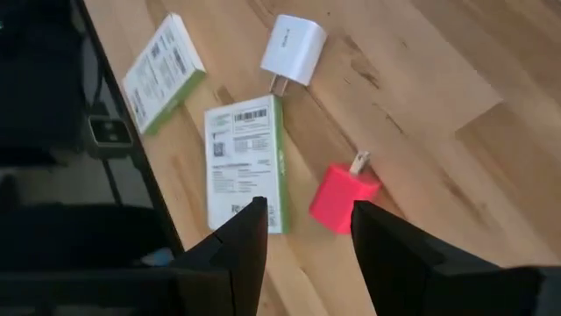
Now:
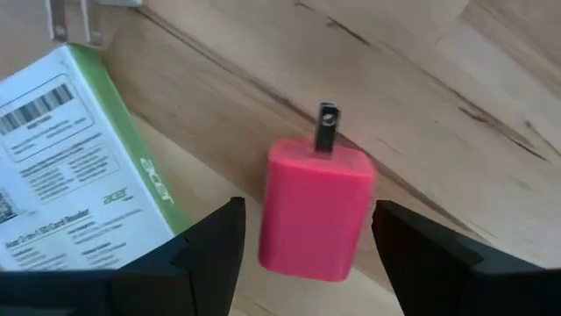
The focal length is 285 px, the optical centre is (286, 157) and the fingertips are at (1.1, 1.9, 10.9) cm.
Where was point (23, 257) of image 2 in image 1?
[216, 174]
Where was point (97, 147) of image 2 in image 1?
[266, 138]
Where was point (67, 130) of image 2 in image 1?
[257, 127]
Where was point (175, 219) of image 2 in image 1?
[281, 183]
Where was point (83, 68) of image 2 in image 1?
[275, 105]
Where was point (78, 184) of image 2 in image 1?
[251, 151]
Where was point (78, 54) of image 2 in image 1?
[275, 99]
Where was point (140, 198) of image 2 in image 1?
[272, 166]
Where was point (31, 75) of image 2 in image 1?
[256, 102]
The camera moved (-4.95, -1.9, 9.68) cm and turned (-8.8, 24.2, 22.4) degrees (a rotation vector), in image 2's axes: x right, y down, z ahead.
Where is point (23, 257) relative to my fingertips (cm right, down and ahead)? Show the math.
In image 1: (216, 174)
Lens distortion: small
Without the rotation = (216, 174) rotated by (8.8, -24.2, -22.4) degrees = (74, 187)
Parallax in y = 187 - 257 = -70 px
Pixels from centre = 187 - 157 = 30 px
Depth = (focal length × move down - pixels from centre × move ahead) / parallax = (285 × (-1.9) - 30 × 9.68) / (-70) = (-541.5 - 290.4) / (-70) = -831.9 / (-70) = 11.9 cm
Right of the camera = (x - centre x) × depth / focal length = (23 - 286) × 11.9 / 285 = -11.0 cm
Down from the camera = (y - centre y) × depth / focal length = (257 - 157) × 11.9 / 285 = 4.2 cm
From the fingertips = (right, down, depth) - fingertips = (-11.0, 4.2, 11.9) - (1.1, 1.9, 10.9) = (-12.1, 2.3, 1.0) cm
Is that point where the fingertips would close? no
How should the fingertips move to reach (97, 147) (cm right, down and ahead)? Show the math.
In image 1: (266, 138)
Lens distortion: small
Without the rotation = (266, 138) rotated by (8.8, -24.2, -22.4) degrees = (118, 125)
Parallax in y = 125 - 147 = -22 px
Pixels from centre = 125 - 157 = -32 px
Depth = (focal length × move down - pixels from centre × move ahead) / parallax = (285 × (-1.9) - (-32) × 9.68) / (-22) = (-541.5 - (-309.76)) / (-22) = -231.74 / (-22) = 10.5 cm
Right of the camera = (x - centre x) × depth / focal length = (97 - 286) × 10.5 / 285 = -7.0 cm
Down from the camera = (y - centre y) × depth / focal length = (147 - 157) × 10.5 / 285 = -0.4 cm
From the fingertips = (right, down, depth) - fingertips = (-7.0, -0.4, 10.5) - (1.1, 1.9, 10.9) = (-8.1, -2.3, -0.4) cm
Is that point where the fingertips would close? no
